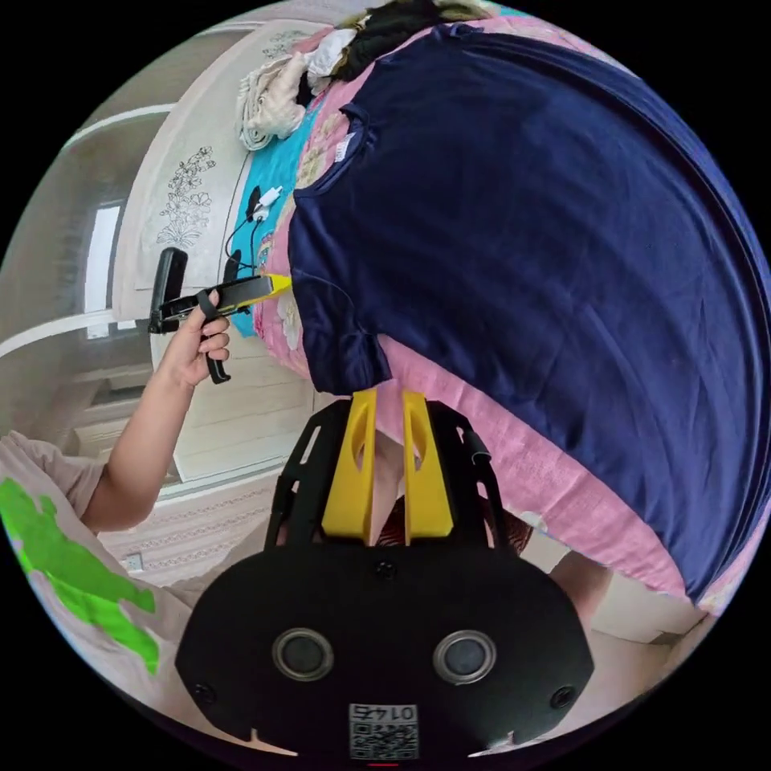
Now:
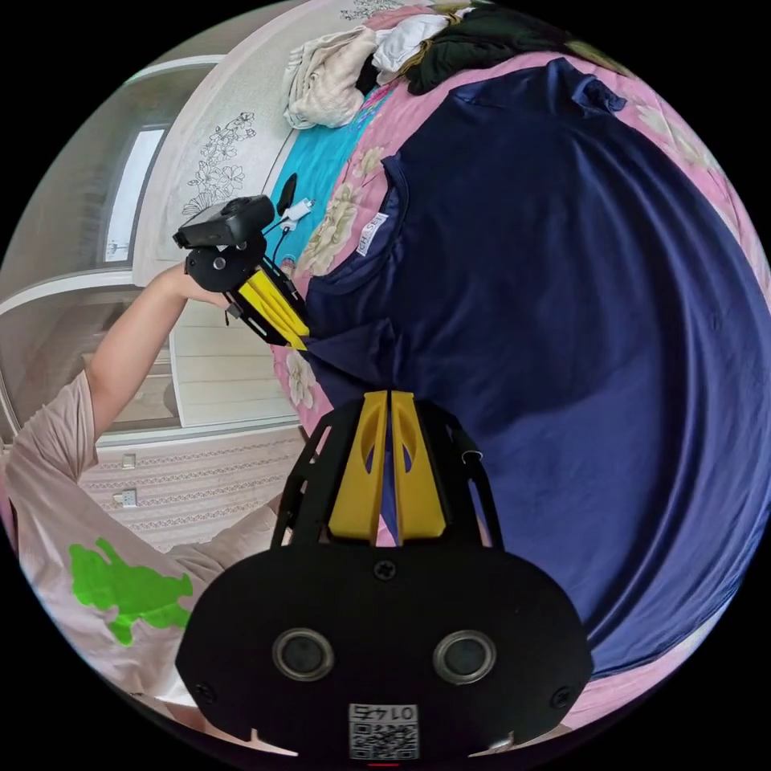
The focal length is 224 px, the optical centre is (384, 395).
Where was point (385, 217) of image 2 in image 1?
[353, 133]
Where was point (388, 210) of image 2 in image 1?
[355, 130]
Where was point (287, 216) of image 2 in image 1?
[259, 206]
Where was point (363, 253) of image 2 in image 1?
[341, 159]
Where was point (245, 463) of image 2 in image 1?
[260, 510]
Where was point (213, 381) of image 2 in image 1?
[208, 424]
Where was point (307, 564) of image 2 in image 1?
on the gripper
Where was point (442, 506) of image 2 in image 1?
on the gripper
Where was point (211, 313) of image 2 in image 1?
hidden
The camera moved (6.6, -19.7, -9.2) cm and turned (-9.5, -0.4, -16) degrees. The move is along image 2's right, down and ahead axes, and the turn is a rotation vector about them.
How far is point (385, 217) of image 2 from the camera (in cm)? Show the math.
In image 1: (353, 133)
Lens distortion: too large to triangulate
Estimated depth ≈ 21.6 cm
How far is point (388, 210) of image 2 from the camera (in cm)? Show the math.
In image 1: (355, 130)
Lens distortion: too large to triangulate
Estimated depth ≈ 21.3 cm
